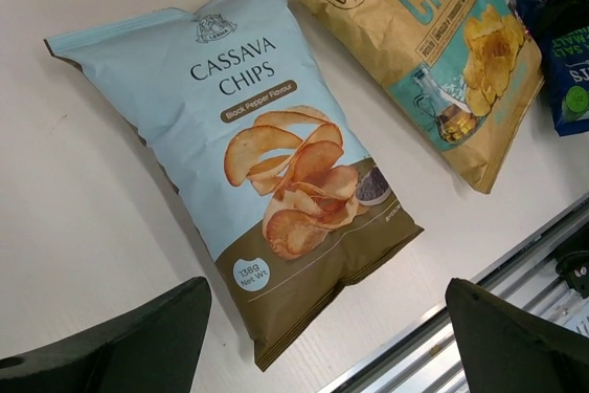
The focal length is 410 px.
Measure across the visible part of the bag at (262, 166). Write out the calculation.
Actual size ~ 25.2 cm
Opposite edges: (159, 10), (342, 287)
Size in pixels = sqrt((342 - 159)**2 + (287 - 10)**2) = 332 px
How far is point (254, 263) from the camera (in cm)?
29.2
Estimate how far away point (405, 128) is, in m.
0.428
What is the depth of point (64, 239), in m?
0.302
